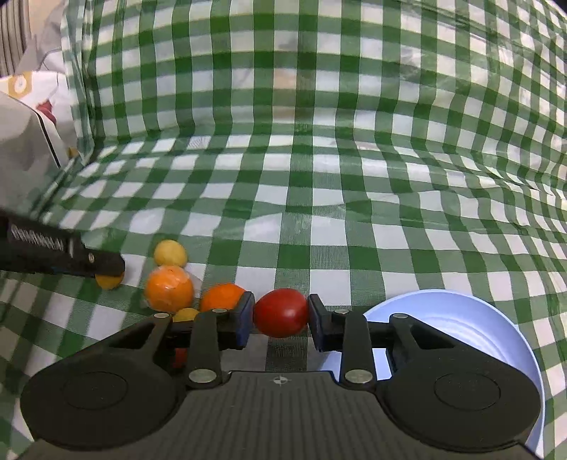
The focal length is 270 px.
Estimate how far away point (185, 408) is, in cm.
4.5
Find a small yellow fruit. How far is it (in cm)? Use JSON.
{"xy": [170, 253], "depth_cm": 20.6}
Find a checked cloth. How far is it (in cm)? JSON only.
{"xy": [357, 154], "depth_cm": 32.6}
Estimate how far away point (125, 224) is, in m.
0.244
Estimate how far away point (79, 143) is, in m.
0.324
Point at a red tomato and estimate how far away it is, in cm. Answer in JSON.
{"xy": [282, 312], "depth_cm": 12.6}
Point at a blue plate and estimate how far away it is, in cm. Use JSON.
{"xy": [463, 317], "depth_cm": 16.7}
